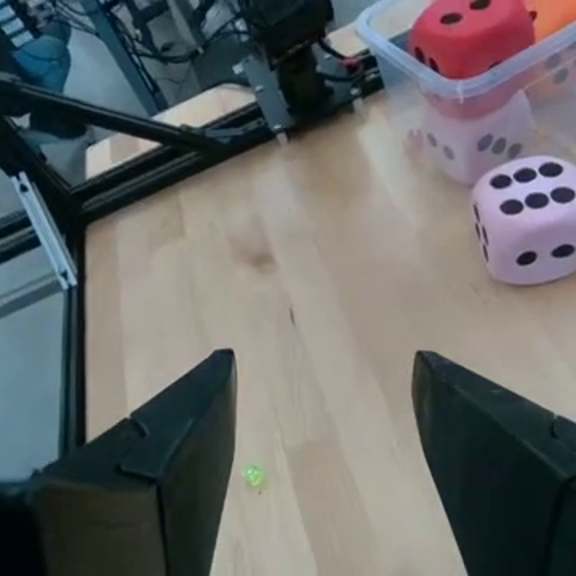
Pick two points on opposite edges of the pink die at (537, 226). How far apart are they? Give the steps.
Real span ≈ 10.3 cm
Edge pixels: (521, 159), (551, 280)
Span in pixels = √((551 − 521)² + (280 − 159)²) = 125 px
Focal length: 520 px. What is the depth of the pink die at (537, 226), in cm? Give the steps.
Distance from the camera = focal length × real span ÷ span in pixels = 520 × 10.3 ÷ 125 = 42.8 cm
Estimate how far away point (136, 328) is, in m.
0.573
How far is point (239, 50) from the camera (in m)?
2.186
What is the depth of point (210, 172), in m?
0.696
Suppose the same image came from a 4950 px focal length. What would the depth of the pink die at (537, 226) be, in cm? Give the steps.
Distance from the camera = focal length × real span ÷ span in pixels = 4950 × 10.3 ÷ 125 = 407.9 cm
